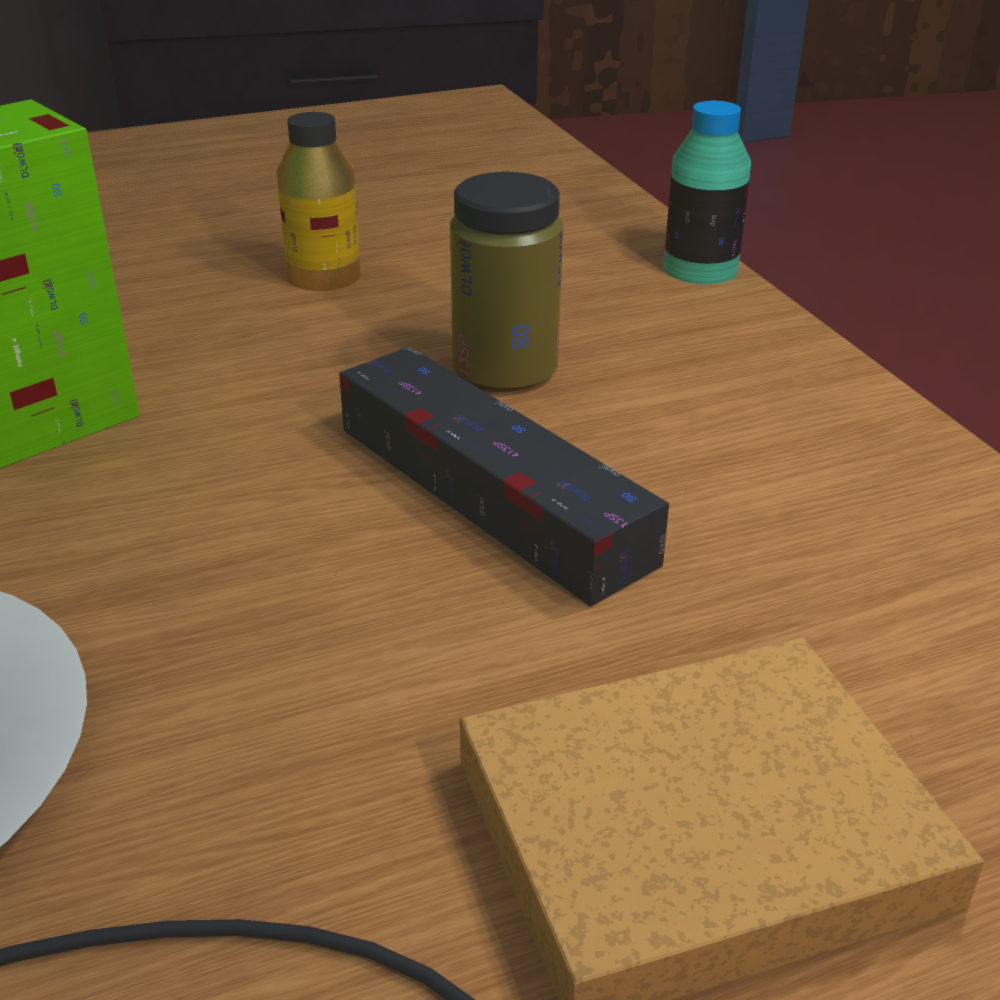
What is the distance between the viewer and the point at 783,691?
1.579 feet

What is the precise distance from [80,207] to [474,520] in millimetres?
250

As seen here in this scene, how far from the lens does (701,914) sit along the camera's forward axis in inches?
15.65

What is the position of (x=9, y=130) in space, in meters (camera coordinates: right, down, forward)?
(-0.236, -0.178, 0.600)

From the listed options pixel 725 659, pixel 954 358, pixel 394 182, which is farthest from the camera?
pixel 954 358

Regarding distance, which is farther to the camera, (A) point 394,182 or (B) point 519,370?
(A) point 394,182

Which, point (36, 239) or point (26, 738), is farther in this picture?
point (36, 239)

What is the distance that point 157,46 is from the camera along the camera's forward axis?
2193mm

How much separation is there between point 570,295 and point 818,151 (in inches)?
101.88

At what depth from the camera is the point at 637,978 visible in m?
0.387

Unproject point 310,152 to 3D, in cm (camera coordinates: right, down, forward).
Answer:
(-11.9, -21.9, 78.7)

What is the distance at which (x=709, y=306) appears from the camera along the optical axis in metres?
0.815

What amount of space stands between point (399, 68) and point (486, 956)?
6.959 feet

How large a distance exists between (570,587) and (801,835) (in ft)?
0.581

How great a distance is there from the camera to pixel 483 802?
0.456m

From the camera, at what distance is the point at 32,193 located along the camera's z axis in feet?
1.970

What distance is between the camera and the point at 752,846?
0.420 metres
